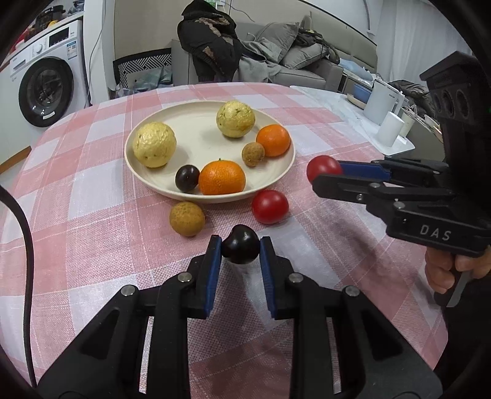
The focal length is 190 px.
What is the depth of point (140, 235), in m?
0.142
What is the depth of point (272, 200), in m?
0.151
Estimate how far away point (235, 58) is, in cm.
90.6
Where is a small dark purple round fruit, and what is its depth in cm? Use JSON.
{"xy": [240, 248], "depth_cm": 11.3}
